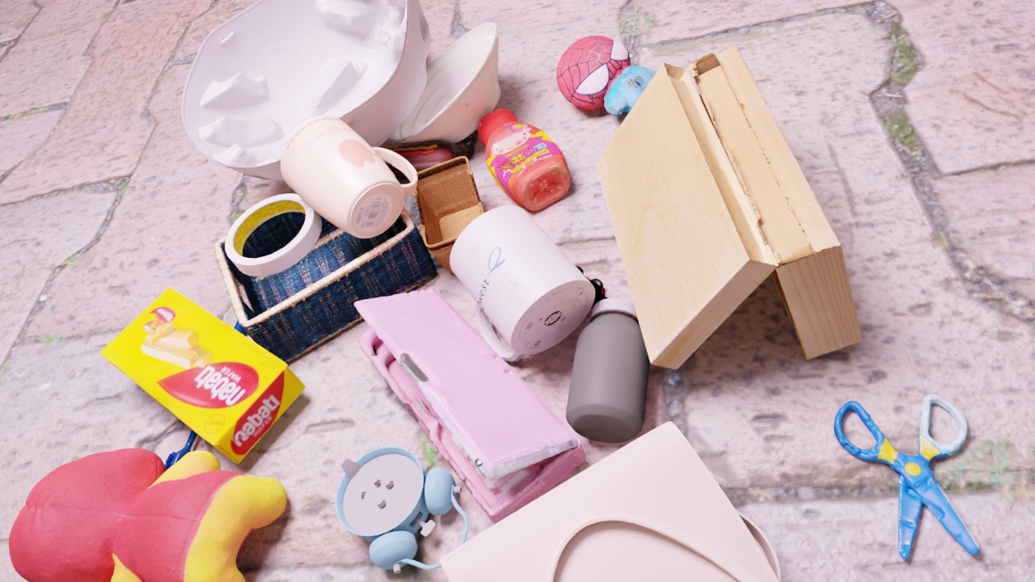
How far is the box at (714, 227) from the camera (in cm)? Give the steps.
Endpoints: (728, 48), (811, 358)
Real size ≈ 26.2 cm
Size in the image = sqrt((811 - 728)^2 + (358 - 48)^2) = 321 px
Focal length ≈ 740 px
Depth = focal length * real size / size in the image = 740 * 26.2 / 321 = 60.4 cm
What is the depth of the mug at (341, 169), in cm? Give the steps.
Endpoints: (287, 142), (402, 210)
Real size ≈ 12.7 cm
Size in the image = sqrt((402 - 287)^2 + (210 - 142)^2) = 134 px
Depth = focal length * real size / size in the image = 740 * 12.7 / 134 = 70.1 cm
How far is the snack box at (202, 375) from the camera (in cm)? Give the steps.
Endpoints: (139, 314), (273, 424)
Real size ≈ 16.4 cm
Size in the image = sqrt((273 - 139)^2 + (424 - 314)^2) = 173 px
Depth = focal length * real size / size in the image = 740 * 16.4 / 173 = 70.2 cm
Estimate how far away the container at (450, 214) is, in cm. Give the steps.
Endpoints: (419, 172), (452, 272)
Real size ≈ 10.6 cm
Size in the image = sqrt((452 - 419)^2 + (272 - 172)^2) = 105 px
Depth = focal length * real size / size in the image = 740 * 10.6 / 105 = 74.7 cm
